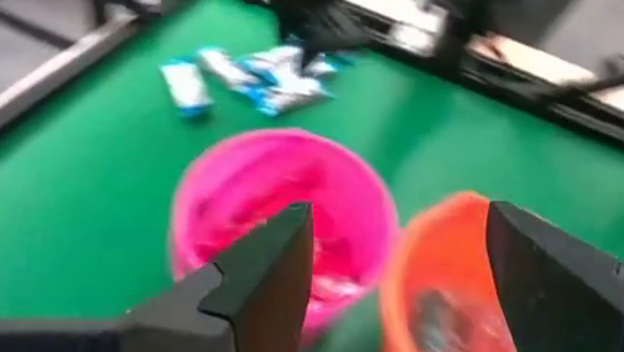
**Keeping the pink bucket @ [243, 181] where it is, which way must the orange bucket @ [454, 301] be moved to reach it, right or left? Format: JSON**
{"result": "left"}

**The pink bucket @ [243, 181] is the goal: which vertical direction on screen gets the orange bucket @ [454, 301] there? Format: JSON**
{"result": "up"}

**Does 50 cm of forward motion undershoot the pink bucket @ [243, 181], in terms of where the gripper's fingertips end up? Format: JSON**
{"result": false}

